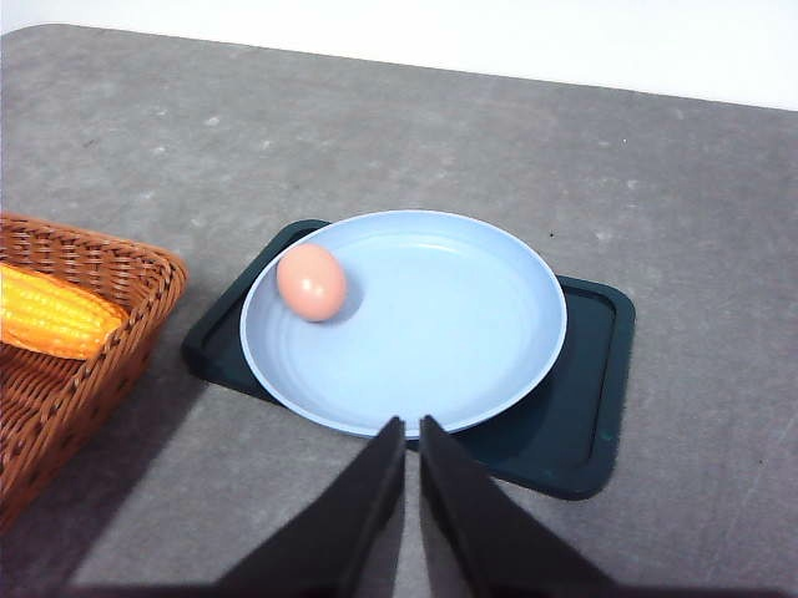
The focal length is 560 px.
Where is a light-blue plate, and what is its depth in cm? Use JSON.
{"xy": [449, 324], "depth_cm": 37.1}
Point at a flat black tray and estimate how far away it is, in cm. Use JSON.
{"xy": [574, 411], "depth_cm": 32.5}
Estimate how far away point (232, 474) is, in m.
0.30
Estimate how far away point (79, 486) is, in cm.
30.0
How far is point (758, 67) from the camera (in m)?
0.59
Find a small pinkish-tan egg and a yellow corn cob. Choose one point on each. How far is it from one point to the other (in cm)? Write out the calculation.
Small pinkish-tan egg: pixel (311, 282), depth ≈ 35.0 cm
Yellow corn cob: pixel (50, 312), depth ≈ 32.8 cm
Gap in the image plane ≈ 14.7 cm
Depth gap = 35.0 - 32.8 = 2.2 cm
Straight-line distance = √(gap in the image plane² + depth gap²) = √(14.7² + 2.2²) = 14.9 cm
